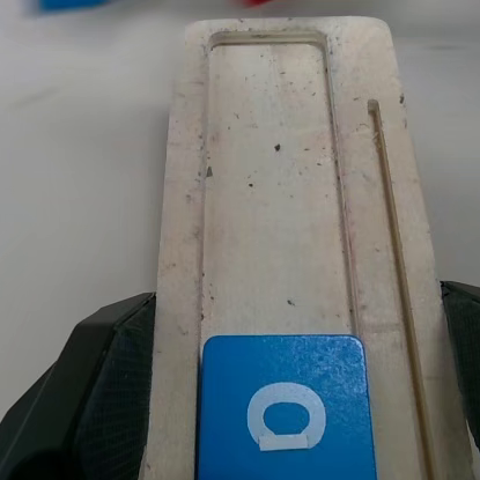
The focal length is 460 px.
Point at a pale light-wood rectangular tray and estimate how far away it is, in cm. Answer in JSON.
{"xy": [282, 174], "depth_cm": 11.5}
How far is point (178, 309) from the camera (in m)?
0.10
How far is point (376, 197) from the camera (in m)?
0.11
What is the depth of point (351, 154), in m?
0.12
